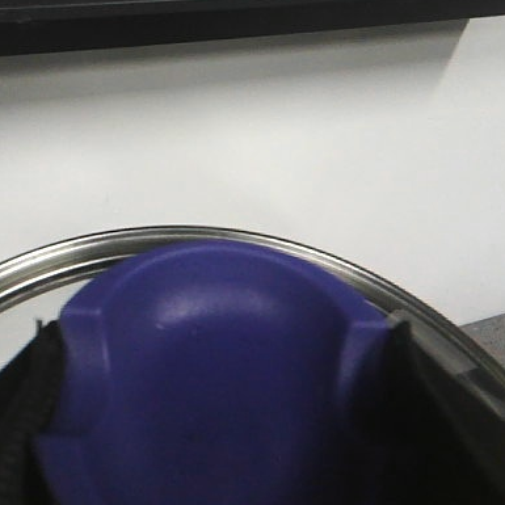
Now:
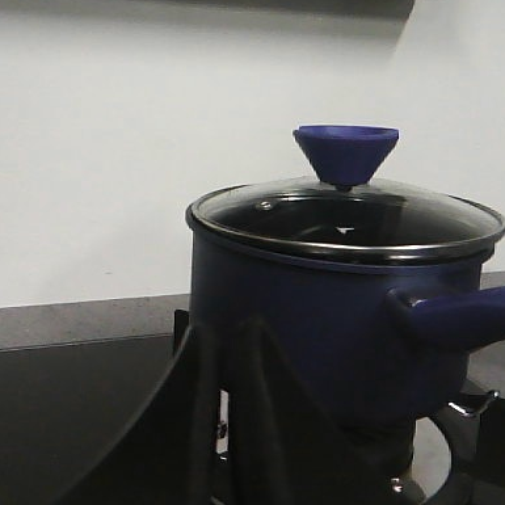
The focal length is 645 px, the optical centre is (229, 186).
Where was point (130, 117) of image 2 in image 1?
[77, 229]
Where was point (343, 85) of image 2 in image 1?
[369, 133]
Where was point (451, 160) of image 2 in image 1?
[500, 195]
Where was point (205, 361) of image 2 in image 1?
on the gripper
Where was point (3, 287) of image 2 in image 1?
out of view
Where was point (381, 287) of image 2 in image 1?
out of view
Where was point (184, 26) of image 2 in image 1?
[145, 96]
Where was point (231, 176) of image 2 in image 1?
hidden
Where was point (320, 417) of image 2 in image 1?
on the gripper
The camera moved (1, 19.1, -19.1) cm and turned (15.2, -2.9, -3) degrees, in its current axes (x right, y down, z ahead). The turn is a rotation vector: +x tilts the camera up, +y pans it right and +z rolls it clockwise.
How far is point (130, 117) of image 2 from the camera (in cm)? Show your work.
Match in image 1: (77, 229)
Lens distortion: small
With the camera's turn undone = (77, 229) rotated by (-15.2, 2.9, 3) degrees = (97, 399)
Parallax in y = 399 - 117 = 282 px
Pixels from centre = 399 - 186 = 213 px
Depth = (focal length × move down - pixels from centre × move ahead) / parallax = (645 × 19.1 - 213 × (-19.1)) / 282 = (12319.5 - (-4068.3)) / 282 = 16387.8 / 282 = 58.1 cm
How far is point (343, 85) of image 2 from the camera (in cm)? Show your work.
Match in image 1: (369, 133)
Lens distortion: small
With the camera's turn undone = (369, 133) rotated by (-15.2, 2.9, 3) degrees = (404, 315)
Parallax in y = 315 - 85 = 230 px
Pixels from centre = 315 - 186 = 129 px
Depth = (focal length × move down - pixels from centre × move ahead) / parallax = (645 × 19.1 - 129 × (-19.1)) / 230 = (12319.5 - (-2463.9)) / 230 = 14783.4 / 230 = 64.3 cm
